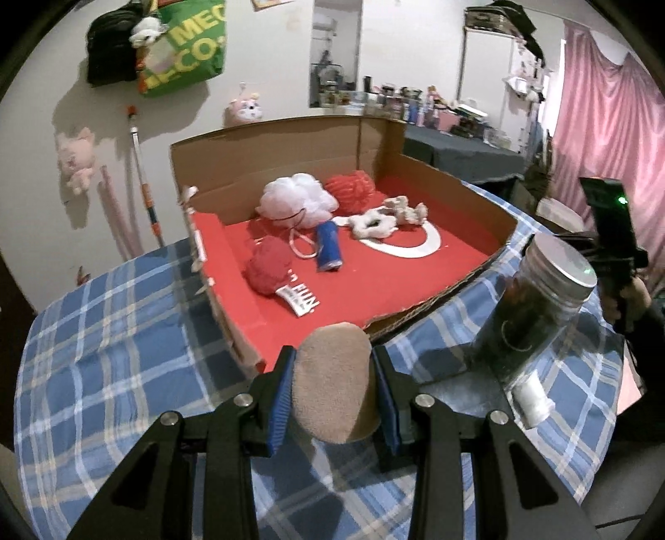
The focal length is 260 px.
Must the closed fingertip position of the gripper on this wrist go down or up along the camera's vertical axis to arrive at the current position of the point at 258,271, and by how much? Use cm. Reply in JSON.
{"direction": "up", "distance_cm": 5.0}

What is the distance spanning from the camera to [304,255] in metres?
0.285

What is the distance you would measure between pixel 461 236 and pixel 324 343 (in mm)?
317

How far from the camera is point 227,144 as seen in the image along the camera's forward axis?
0.260m

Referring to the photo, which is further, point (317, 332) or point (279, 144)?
point (279, 144)

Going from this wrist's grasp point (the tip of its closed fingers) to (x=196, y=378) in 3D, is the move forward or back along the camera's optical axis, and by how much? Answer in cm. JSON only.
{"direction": "forward", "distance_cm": 4.4}

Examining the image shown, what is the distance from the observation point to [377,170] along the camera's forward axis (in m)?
0.426

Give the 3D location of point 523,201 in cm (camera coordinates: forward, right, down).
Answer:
(169.3, 167.5, -76.6)

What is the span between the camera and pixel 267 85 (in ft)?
2.763

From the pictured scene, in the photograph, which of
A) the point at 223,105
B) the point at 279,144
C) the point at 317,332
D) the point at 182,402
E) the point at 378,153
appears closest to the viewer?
the point at 317,332

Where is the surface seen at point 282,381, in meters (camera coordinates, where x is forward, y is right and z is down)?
(0.090, -0.019, 0.035)

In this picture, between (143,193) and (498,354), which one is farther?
(143,193)

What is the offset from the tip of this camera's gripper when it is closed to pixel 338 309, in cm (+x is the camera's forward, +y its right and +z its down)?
(10.4, 0.5, -1.5)

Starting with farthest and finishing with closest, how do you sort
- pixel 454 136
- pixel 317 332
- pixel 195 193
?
1. pixel 454 136
2. pixel 195 193
3. pixel 317 332

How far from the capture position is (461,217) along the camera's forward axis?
34.1 centimetres

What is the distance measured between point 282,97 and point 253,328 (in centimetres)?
117.8

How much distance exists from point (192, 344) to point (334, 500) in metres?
0.169

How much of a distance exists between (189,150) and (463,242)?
388 millimetres

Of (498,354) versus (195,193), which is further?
(195,193)

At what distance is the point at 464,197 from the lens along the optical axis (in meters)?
0.326

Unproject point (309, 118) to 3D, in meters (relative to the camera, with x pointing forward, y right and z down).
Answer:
(0.298, -0.033, -0.237)

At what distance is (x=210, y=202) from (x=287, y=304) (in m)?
0.185

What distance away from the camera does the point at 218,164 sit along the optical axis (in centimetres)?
27.0

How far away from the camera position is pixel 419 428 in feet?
0.229

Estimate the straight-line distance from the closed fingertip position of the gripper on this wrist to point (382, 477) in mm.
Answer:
97

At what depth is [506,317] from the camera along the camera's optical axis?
5.92 inches

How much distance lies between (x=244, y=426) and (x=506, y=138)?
1781mm
